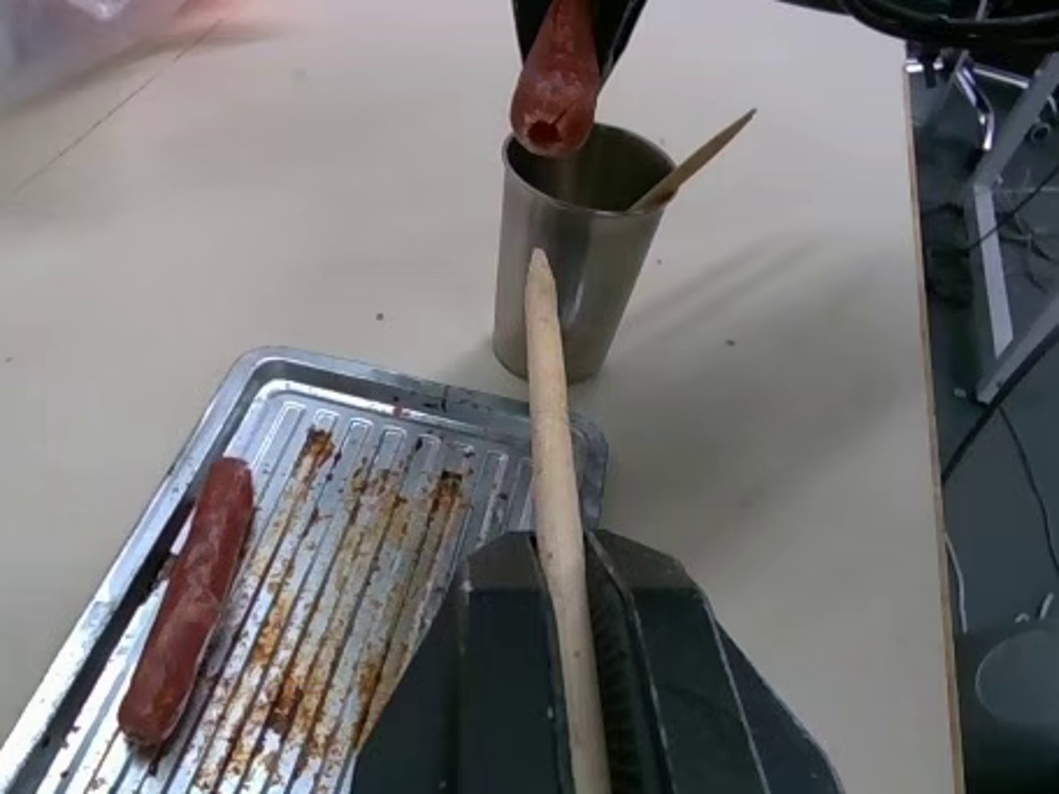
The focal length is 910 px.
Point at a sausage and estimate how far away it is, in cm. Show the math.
Position in the image: (159, 690)
Endpoints: (166, 594), (221, 614)
Size in the image = √((221 - 166)² + (614 - 594)²) = 59 px
Real size ≈ 1.6 cm
Distance = focal length × real size / size in the image = 910 × 1.6 / 59 = 24.7 cm
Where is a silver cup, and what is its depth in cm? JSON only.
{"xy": [567, 207], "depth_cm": 29.9}
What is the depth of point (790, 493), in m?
0.328
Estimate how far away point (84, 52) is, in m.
0.469
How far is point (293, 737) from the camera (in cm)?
24.3
